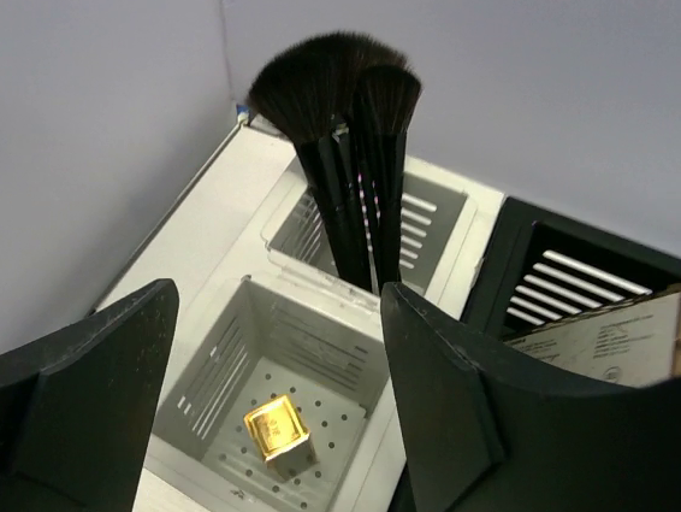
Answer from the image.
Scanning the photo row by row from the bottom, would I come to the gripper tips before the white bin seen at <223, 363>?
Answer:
No.
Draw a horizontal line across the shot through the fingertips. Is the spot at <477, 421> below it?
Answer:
Yes.
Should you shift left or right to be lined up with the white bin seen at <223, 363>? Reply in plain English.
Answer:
Easy: left.
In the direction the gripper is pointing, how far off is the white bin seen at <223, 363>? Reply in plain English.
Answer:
Something like 1.3 centimeters.
